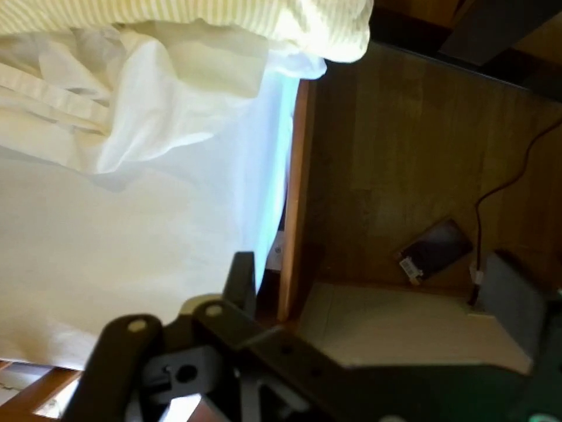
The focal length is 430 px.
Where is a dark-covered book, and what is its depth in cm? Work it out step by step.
Location: (439, 245)
Edges: (402, 270), (462, 231)
Apparent size = √((462 − 402)² + (270 − 231)²) = 72 px
Real size ≈ 19.4 cm
Depth = focal length × real size / apparent size = 430 × 19.4 / 72 = 115.9 cm
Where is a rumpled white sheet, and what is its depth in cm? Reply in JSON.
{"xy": [166, 111], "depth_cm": 40.3}
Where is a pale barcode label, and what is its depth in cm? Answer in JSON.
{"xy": [409, 268], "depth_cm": 121.3}
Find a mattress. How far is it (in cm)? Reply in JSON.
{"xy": [120, 217], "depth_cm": 43.7}
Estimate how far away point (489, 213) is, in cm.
115.5
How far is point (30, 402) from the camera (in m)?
0.443
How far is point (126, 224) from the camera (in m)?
0.436
